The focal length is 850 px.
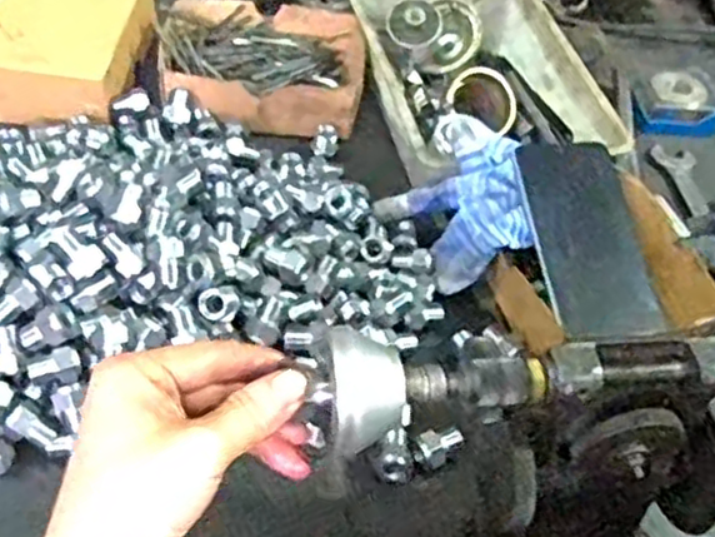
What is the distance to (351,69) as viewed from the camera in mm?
795

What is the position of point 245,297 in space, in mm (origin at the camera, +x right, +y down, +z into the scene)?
(-72, 18, 537)

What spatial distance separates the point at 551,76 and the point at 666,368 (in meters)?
0.429

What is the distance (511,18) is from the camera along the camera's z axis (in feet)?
2.679

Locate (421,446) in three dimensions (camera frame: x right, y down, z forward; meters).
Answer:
(0.038, 0.107, 0.515)

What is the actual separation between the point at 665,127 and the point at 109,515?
0.666m

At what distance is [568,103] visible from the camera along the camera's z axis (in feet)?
2.428

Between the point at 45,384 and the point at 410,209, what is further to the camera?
the point at 410,209

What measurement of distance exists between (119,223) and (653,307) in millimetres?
367

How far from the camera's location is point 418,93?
754 mm

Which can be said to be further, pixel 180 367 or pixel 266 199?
pixel 266 199

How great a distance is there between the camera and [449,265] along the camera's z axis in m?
0.623

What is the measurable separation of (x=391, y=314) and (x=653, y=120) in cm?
37.8

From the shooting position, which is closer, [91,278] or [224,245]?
[91,278]

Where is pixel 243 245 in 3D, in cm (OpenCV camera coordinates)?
(-7.8, -1.5, 57.1)

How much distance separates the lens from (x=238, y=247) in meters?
0.555

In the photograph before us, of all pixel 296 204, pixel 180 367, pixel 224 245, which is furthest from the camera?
pixel 296 204

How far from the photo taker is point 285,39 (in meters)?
0.775

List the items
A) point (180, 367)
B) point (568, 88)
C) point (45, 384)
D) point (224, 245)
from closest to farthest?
point (180, 367)
point (45, 384)
point (224, 245)
point (568, 88)

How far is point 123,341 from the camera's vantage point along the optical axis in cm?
47.8

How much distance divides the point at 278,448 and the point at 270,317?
16.4 cm

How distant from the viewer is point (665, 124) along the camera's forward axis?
0.805 meters

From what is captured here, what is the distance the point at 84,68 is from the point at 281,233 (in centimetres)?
22.5
